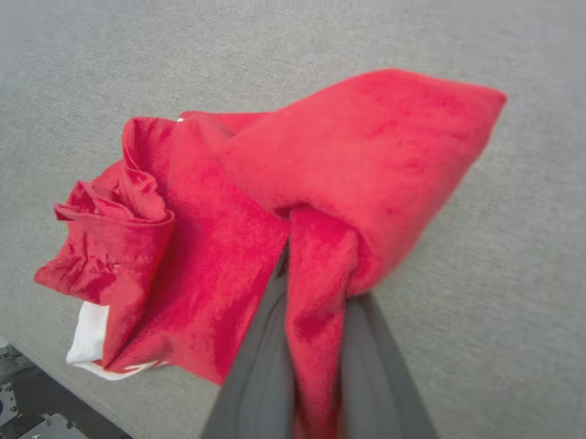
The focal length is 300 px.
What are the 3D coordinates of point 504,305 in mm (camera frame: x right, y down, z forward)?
(122, 50, 162)

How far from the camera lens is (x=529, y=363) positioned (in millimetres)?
152

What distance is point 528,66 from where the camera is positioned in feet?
0.711

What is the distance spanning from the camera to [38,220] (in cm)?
24.5

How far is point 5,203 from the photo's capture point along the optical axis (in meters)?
0.259

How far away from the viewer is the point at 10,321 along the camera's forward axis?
0.224 metres

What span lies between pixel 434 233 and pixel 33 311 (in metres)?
0.285

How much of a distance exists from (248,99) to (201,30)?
110 mm

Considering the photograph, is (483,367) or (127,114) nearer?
(483,367)

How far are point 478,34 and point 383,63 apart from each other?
0.297ft

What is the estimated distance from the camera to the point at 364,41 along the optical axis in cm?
25.0

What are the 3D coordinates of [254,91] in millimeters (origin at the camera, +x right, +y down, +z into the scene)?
(-32, -105, 245)

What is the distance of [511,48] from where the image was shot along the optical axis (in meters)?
0.227

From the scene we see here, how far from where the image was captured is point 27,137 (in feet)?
0.908

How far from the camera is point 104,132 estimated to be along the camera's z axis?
0.259 metres

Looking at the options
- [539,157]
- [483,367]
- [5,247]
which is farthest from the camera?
[5,247]

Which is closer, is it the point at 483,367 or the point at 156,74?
the point at 483,367

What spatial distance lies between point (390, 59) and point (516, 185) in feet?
0.458

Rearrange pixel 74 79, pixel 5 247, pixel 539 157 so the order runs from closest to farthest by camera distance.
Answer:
pixel 539 157, pixel 5 247, pixel 74 79

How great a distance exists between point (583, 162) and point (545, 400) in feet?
0.503

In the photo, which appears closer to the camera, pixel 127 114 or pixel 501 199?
pixel 501 199

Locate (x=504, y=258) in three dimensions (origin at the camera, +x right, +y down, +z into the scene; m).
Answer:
(0.127, 0.024, 0.169)

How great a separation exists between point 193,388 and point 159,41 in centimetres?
30.4
